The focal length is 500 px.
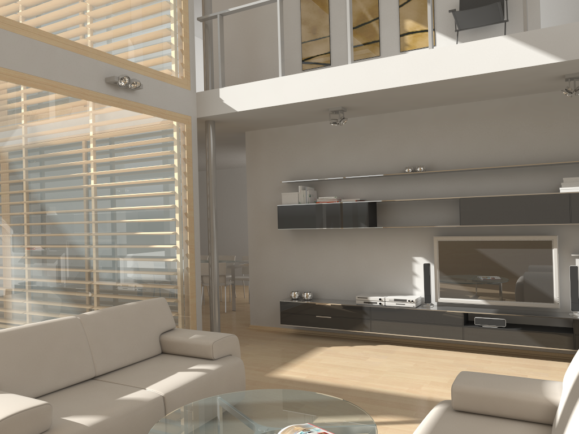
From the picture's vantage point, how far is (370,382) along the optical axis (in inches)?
176

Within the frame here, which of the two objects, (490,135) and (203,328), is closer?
(490,135)

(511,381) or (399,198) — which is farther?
(399,198)

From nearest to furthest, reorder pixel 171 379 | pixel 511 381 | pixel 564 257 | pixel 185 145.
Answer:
pixel 511 381, pixel 171 379, pixel 564 257, pixel 185 145

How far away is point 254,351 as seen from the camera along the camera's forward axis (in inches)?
221

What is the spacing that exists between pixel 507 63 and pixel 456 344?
3017mm

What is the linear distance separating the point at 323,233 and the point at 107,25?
11.0 feet

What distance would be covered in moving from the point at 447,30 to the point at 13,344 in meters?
5.15

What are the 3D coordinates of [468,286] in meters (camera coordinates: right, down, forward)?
(1.93, 0.75, 5.42)

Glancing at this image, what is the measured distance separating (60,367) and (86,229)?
5.23 ft

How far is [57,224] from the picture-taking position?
424 centimetres

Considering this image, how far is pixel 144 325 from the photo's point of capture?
3.89 meters

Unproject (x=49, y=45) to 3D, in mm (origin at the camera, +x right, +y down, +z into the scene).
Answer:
(-2019, -1444, 4219)

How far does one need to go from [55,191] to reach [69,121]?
0.64 m

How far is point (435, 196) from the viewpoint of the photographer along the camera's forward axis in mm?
5666

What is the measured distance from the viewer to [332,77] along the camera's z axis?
5.07m

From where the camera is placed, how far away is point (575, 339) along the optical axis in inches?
187

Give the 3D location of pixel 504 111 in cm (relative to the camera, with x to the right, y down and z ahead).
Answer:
(228, -112, 531)

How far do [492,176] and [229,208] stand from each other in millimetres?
7229

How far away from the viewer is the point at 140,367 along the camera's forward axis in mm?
3627

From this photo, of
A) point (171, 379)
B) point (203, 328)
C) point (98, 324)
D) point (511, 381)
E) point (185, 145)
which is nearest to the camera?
point (511, 381)

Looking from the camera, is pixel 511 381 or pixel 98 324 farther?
pixel 98 324

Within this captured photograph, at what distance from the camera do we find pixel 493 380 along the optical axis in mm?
2682
